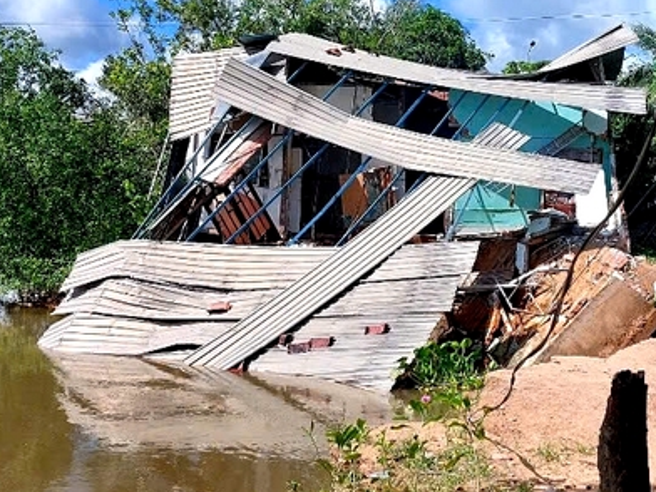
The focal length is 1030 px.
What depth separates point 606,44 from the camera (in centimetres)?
1844

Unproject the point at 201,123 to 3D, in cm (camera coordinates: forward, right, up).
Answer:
(1820, -221, 214)

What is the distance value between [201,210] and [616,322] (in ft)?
25.9

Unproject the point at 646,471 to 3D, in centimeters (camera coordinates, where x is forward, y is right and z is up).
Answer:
(488, 154, -109)

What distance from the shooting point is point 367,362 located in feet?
44.3

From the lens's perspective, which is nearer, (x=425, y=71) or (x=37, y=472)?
(x=37, y=472)

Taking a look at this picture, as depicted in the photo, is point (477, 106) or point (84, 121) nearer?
point (477, 106)

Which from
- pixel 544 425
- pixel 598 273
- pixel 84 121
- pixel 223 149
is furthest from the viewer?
pixel 84 121

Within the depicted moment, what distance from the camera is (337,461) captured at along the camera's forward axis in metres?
8.11

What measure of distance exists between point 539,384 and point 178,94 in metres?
11.3

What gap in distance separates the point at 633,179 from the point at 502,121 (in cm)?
1490

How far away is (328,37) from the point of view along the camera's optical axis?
87.5 feet

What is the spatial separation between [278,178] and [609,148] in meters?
6.06

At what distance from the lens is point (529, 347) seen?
12.3m

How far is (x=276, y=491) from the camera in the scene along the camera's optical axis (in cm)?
846

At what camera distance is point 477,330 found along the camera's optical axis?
14.5 meters

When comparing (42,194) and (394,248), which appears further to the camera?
(42,194)

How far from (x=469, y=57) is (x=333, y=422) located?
1266 inches

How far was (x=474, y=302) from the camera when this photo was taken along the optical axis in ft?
47.6

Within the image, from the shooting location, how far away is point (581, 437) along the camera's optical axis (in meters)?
7.54

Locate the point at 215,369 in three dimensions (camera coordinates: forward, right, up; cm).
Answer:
(1429, -158, -172)

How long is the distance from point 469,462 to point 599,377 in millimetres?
3771

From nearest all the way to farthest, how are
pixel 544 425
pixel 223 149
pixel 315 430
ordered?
pixel 544 425
pixel 315 430
pixel 223 149
